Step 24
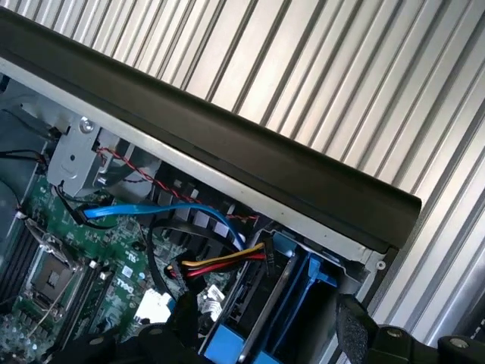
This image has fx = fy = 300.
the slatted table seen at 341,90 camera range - 0.34 m
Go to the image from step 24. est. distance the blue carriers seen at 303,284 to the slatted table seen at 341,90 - 0.23 m
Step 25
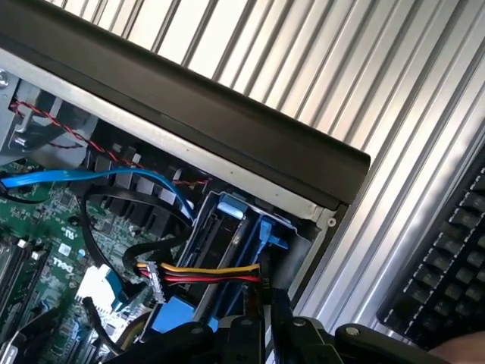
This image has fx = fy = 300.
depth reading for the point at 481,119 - 0.31 m
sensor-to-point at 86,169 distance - 0.25 m
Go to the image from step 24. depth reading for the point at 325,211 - 0.17 m
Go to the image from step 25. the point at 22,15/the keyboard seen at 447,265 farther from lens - the keyboard seen at 447,265
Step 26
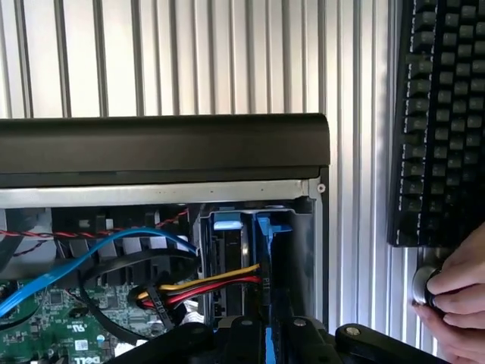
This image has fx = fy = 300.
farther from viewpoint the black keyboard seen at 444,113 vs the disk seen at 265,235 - the black keyboard
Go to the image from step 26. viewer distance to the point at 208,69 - 0.32 m
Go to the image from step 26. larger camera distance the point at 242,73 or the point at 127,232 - the point at 242,73
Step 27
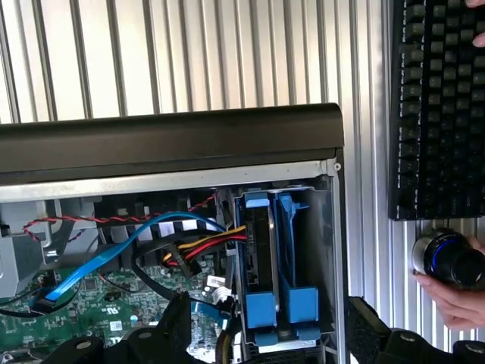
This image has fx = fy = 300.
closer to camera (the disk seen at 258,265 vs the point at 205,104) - the disk seen at 258,265
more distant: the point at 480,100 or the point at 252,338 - the point at 480,100
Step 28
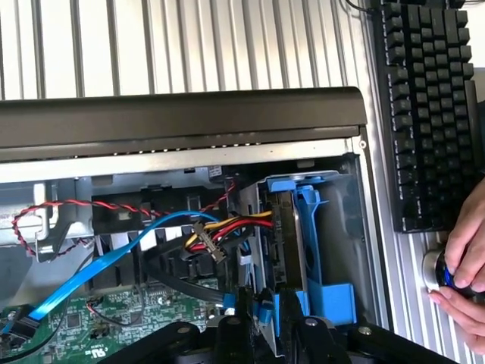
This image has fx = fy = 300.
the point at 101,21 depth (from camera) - 0.34 m
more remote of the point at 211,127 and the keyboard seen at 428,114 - the keyboard seen at 428,114
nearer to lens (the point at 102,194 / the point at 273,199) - the point at 273,199
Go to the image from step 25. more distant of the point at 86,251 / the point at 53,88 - the point at 86,251
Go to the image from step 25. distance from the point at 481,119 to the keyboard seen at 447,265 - 0.16 m
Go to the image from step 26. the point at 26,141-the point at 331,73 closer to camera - the point at 26,141
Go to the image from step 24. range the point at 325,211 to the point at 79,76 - 0.20 m
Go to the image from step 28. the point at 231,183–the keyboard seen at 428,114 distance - 0.28 m
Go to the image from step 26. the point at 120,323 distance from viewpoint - 0.32 m
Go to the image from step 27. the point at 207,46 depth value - 0.35 m
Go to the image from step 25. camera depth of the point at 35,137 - 0.20 m
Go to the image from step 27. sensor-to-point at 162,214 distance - 0.24 m
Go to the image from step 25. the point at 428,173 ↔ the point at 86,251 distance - 0.39 m
